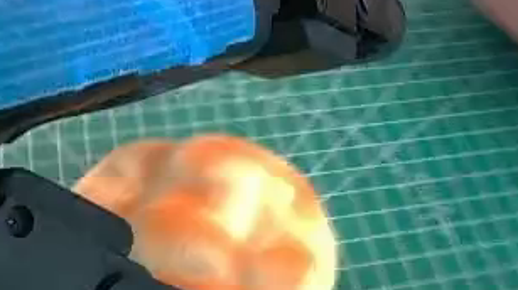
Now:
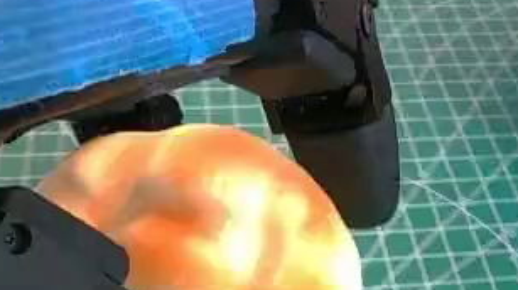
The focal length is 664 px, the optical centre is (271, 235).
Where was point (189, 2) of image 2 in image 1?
moved
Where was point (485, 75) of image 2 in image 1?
hidden
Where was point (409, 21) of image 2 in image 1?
out of view
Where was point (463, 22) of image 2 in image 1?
out of view
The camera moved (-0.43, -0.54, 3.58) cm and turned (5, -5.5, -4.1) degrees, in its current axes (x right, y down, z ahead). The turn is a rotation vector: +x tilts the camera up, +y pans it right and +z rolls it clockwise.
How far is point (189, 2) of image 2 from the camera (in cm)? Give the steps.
Match in image 1: it moved, so can't triangulate
Depth ~ 7.2 cm
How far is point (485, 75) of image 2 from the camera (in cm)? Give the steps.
Match in image 1: hidden, so can't triangulate
Depth ~ 25.0 cm
